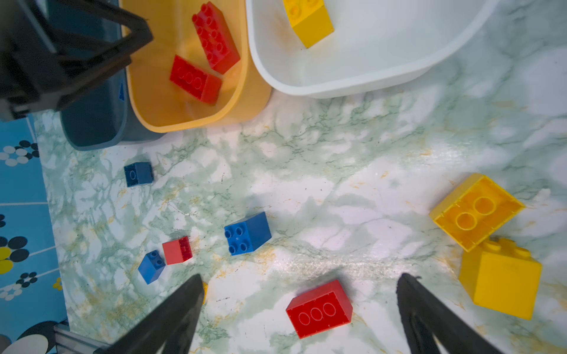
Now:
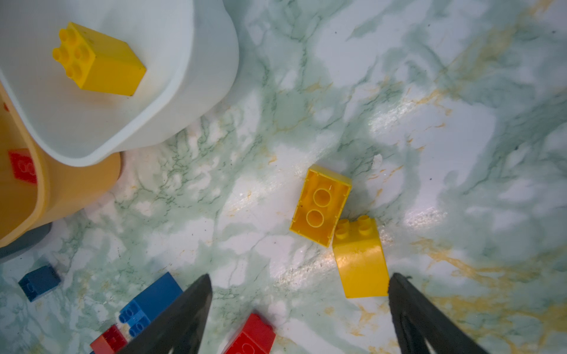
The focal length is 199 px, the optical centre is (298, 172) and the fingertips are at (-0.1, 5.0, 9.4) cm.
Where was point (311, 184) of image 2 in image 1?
[478, 190]
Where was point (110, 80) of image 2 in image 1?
[310, 29]
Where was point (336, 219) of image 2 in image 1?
[491, 230]
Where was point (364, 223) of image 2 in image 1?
[513, 245]
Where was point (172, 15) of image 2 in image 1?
out of view
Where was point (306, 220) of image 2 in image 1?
[455, 219]
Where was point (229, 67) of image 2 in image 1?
[438, 60]
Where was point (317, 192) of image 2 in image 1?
[480, 199]
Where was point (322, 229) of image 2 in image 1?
[468, 234]
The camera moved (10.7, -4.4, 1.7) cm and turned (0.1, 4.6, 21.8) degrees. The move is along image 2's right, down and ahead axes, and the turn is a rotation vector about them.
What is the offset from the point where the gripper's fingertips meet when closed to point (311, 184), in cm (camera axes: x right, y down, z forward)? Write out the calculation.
In image 1: (478, 190)
Lens distortion: small
Without the rotation = (478, 190) rotated by (-0.1, -4.6, -21.8) degrees = (446, 128)
Shift in x = 446 - 311 = 135 px
Pixels from centre = 446 - 298 = 148 px
Depth = (focal length × move right - pixels from centre × move ahead) / shift = (199 × 10.7 - 148 × 1.7) / 135 = (2129.3 - 251.6) / 135 = 1877.7 / 135 = 13.9 cm
Right of the camera = (x - centre x) × depth / focal length = (311 - 298) × 13.9 / 199 = 0.9 cm
Down from the camera = (y - centre y) × depth / focal length = (184 - 172) × 13.9 / 199 = 0.8 cm
Offset = (right, down, depth) - fingertips = (0.9, 0.8, 13.9) - (-0.1, 5.0, 9.4) = (1.0, -4.2, 4.5) cm
Would the fingertips close on that exact spot? no
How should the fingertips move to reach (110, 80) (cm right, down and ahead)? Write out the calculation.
In image 1: (310, 29)
Lens distortion: small
Without the rotation = (310, 29) rotated by (-0.1, -4.6, -21.8) degrees = (240, 37)
Shift in x = 240 - 110 = 130 px
Pixels from centre = 240 - 298 = -58 px
Depth = (focal length × move right - pixels from centre × move ahead) / shift = (199 × 10.7 - (-58) × 1.7) / 130 = (2129.3 - (-98.6)) / 130 = 2227.9 / 130 = 17.1 cm
Right of the camera ≈ -16.3 cm
Down from the camera ≈ -7.5 cm
Offset = (right, down, depth) - fingertips = (-16.3, -7.5, 17.1) - (-0.1, 5.0, 9.4) = (-16.2, -12.5, 7.7) cm
Would the fingertips close on that exact spot? no
